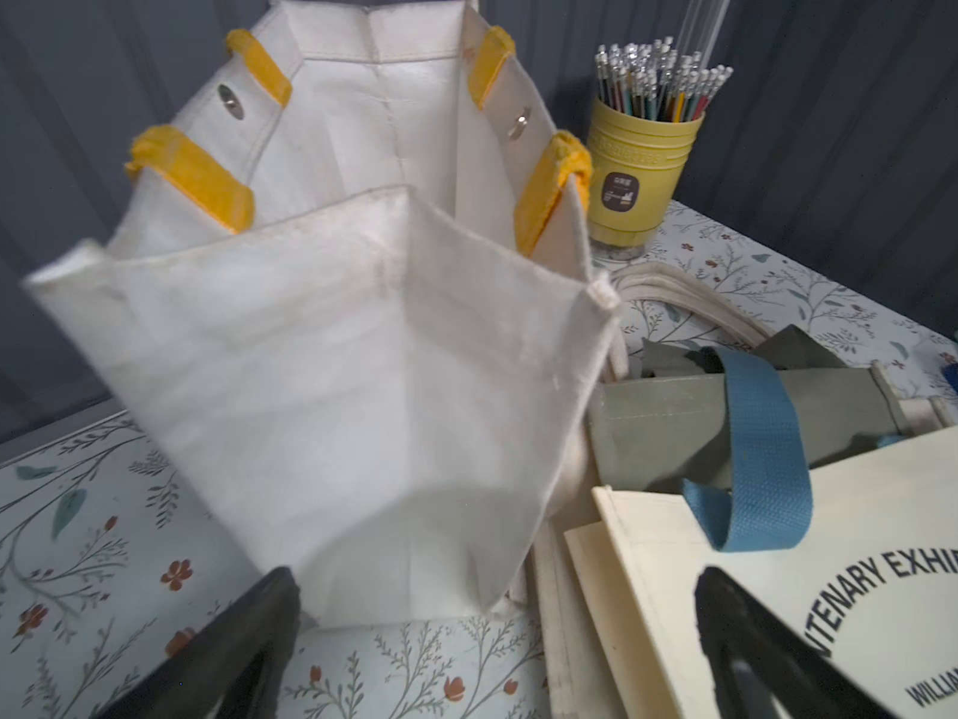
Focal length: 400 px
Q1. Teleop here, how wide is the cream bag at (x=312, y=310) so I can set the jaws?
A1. About 15.2 cm

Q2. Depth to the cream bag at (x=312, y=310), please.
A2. About 10.8 cm

